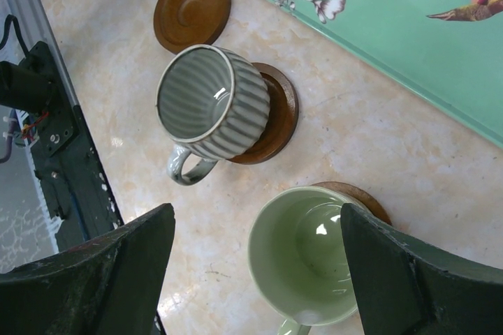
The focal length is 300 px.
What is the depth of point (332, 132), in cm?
29.2
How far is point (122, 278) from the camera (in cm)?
9.3
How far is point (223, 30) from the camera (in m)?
0.358
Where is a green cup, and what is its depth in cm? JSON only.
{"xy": [299, 269], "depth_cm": 25.9}
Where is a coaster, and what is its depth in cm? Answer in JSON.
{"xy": [283, 118], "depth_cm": 30.4}
